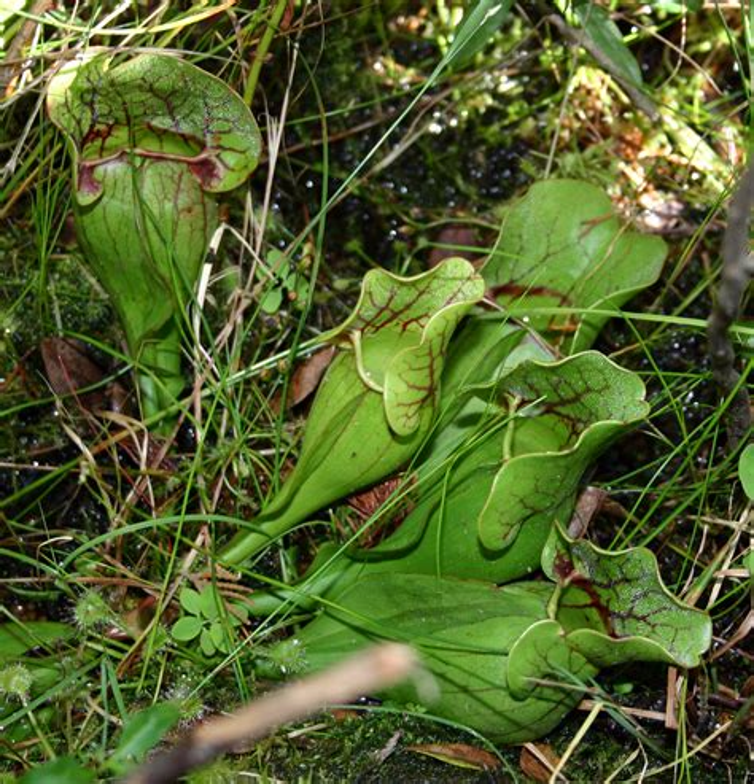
### Width of the green pitcher with red veins at <150, 191> please.
5.7 cm

### Along whichever side is longest, how long is the reddish dried leaf at <458, 754>?
2.9 cm

